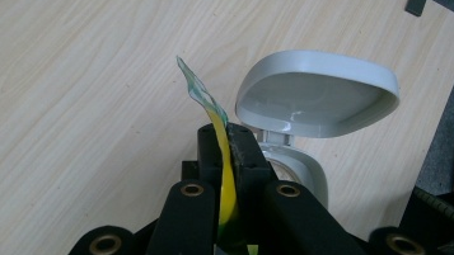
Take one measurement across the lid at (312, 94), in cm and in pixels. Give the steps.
True size ≈ 7.3 cm
Edges: (241, 84), (396, 106)
Size in the image = sqrt((396 - 241)^2 + (106 - 84)^2) = 157 px
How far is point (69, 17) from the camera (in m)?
0.31
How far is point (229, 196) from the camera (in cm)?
8.4
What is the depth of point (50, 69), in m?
0.29
